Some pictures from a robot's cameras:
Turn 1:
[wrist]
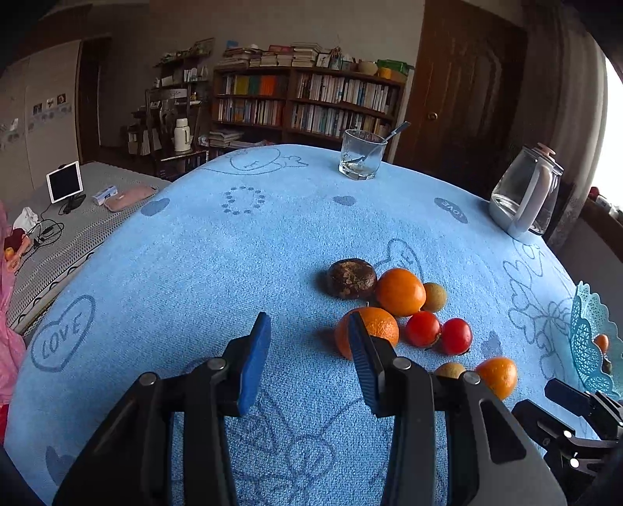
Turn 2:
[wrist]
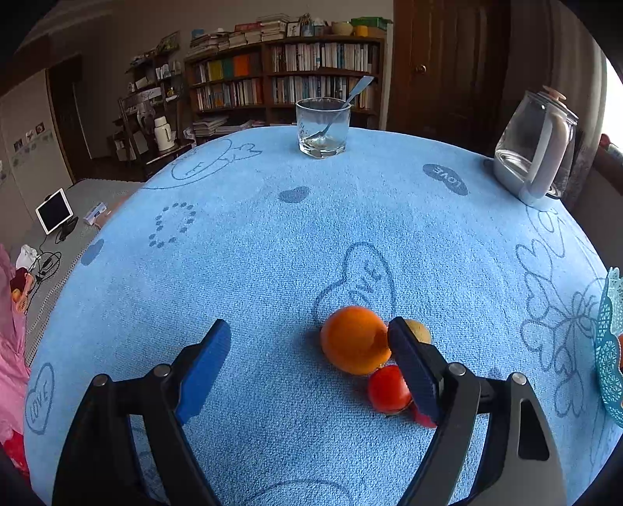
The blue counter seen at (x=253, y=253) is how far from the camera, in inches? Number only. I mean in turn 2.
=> 7.4
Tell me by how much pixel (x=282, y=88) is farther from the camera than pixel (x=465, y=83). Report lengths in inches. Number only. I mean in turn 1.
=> 17.4
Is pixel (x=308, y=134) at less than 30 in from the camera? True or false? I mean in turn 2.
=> True.
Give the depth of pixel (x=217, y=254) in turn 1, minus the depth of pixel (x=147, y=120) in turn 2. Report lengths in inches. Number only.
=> -44.7
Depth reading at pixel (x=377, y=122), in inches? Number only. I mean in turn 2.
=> 55.8
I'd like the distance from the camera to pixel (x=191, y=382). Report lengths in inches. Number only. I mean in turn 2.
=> 2.7
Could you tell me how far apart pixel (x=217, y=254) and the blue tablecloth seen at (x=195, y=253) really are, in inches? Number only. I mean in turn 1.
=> 0.8
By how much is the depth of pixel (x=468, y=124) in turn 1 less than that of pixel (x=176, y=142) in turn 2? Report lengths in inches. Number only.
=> 8.0
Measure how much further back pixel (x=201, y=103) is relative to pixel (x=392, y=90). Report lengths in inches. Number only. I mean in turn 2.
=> 14.2
